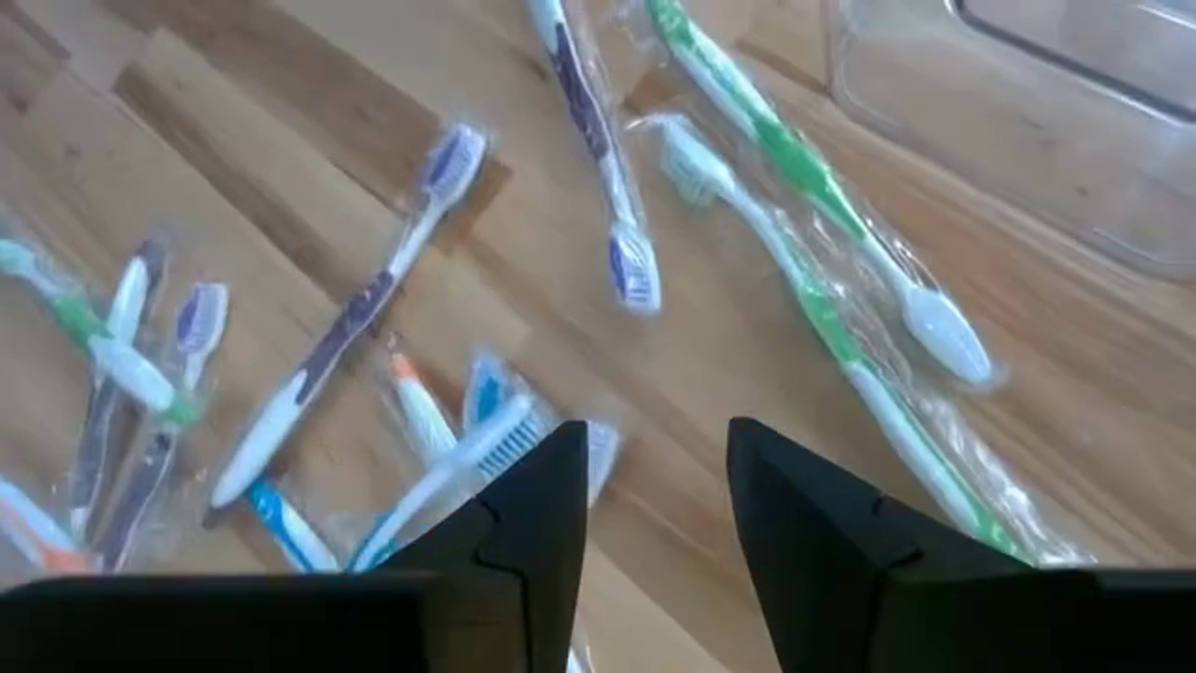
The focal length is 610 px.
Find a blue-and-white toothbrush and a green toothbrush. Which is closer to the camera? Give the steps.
Blue-and-white toothbrush: at (455, 161), depth ≈ 24.7 cm
Green toothbrush: at (937, 324), depth ≈ 17.7 cm
Comparison: 17.7 < 24.7
Closer: green toothbrush
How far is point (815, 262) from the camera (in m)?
0.196
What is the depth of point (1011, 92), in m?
0.200
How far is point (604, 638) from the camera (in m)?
0.193
